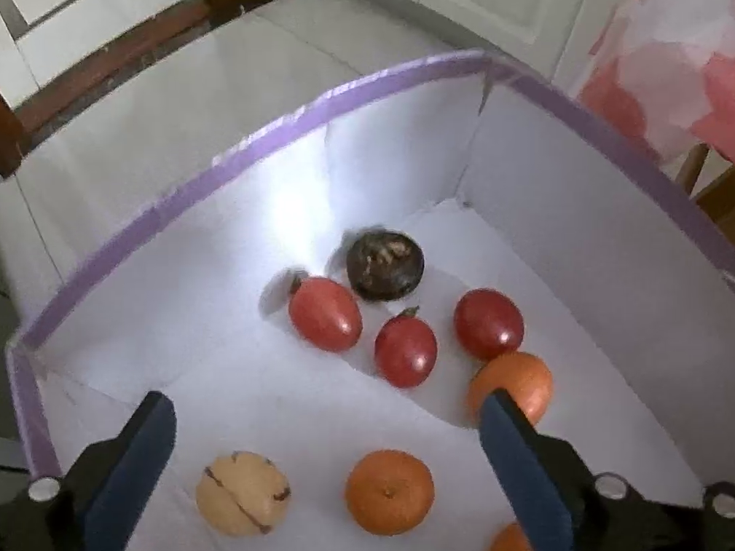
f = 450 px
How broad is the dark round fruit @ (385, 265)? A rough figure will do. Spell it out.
four centimetres

